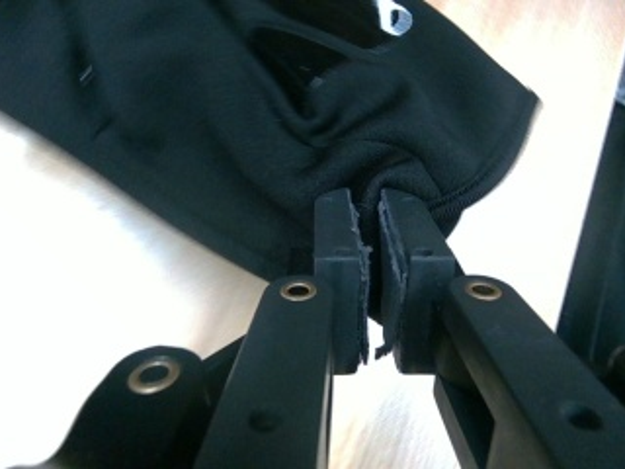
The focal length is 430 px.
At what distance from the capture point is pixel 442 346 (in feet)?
0.27

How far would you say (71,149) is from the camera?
0.14 meters

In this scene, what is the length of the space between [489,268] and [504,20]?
0.11 meters

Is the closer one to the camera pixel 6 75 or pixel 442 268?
pixel 442 268

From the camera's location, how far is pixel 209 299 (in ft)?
0.47

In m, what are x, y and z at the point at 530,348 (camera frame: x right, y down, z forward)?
(0.032, 0.017, 0.060)

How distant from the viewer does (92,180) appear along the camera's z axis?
0.15m

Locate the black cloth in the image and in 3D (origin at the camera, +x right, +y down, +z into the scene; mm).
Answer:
[215,118], at (-29, -35, 129)

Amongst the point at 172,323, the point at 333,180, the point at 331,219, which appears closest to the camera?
the point at 331,219

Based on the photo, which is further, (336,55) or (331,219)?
(336,55)

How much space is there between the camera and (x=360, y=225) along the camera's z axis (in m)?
0.11

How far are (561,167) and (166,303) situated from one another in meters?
0.16

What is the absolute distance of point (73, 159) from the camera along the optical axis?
0.14 m

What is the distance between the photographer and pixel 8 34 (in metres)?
0.14

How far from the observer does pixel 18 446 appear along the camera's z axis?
0.13m

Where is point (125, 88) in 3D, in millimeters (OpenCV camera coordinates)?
(-56, -44, 132)

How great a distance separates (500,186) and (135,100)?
0.429 ft

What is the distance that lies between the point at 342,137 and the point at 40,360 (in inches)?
4.59
